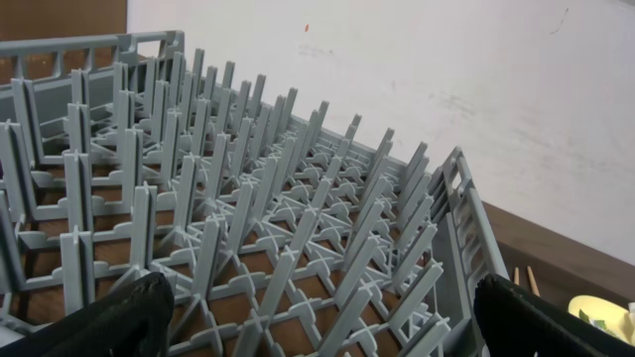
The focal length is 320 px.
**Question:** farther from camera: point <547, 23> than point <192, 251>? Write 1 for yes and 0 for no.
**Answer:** 1

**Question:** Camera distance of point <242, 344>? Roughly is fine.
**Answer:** 226mm.

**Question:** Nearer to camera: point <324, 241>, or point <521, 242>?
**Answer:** Point <324, 241>.

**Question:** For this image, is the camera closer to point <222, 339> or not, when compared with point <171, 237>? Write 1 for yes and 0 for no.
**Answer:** 1

